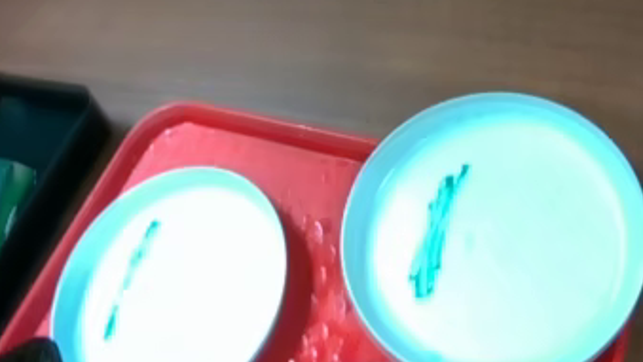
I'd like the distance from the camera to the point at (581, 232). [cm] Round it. 37
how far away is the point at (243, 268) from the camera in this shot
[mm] 449
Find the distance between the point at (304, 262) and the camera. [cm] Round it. 44
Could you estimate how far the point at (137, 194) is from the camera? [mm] 495
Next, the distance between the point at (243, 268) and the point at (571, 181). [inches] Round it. 9
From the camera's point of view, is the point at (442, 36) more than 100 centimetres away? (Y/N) N
